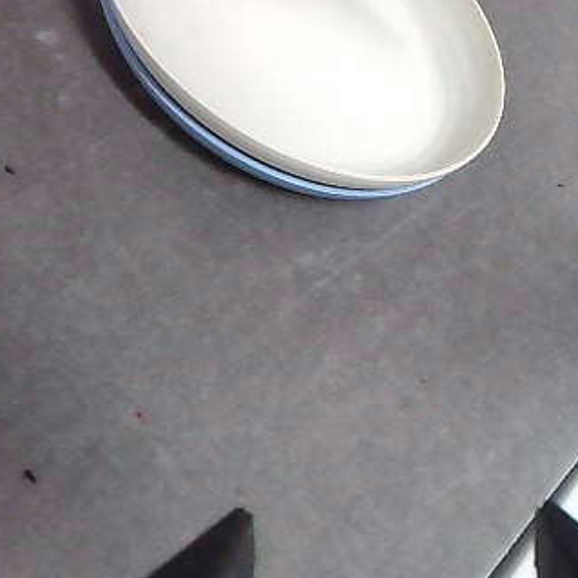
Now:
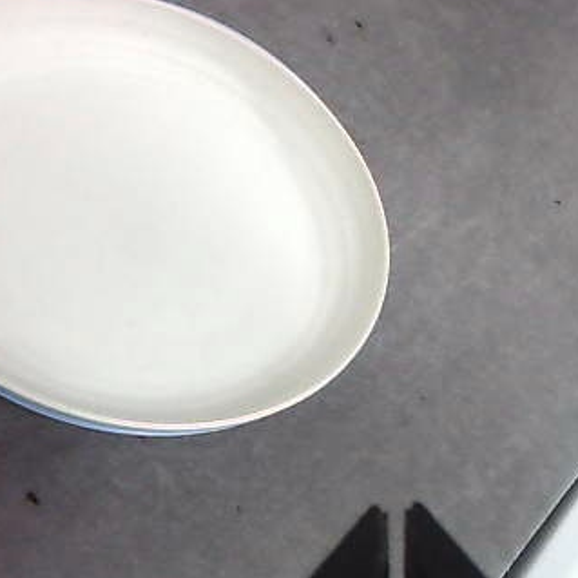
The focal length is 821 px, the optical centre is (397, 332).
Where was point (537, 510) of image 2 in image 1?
[536, 493]
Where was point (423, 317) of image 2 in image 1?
[423, 300]
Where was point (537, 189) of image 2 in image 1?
[539, 172]
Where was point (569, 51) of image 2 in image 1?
[574, 33]
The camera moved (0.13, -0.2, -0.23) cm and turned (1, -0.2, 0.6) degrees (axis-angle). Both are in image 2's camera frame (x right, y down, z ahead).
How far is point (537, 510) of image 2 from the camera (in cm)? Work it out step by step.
Match in image 1: (536, 493)
Lens distortion: small
Without the rotation = (536, 493) rotated by (-1, 0.2, -0.6) degrees = (541, 507)
Parallax in x = 541 − 537 = 4 px, too small to triangulate
Depth ≈ 38.4 cm
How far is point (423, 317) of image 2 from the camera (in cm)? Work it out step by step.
Match in image 1: (423, 300)
Lens distortion: small
Without the rotation = (423, 300) rotated by (-1, 0.2, -0.6) degrees = (426, 314)
Parallax in x = 426 − 423 = 3 px, too small to triangulate
Depth ≈ 39.8 cm
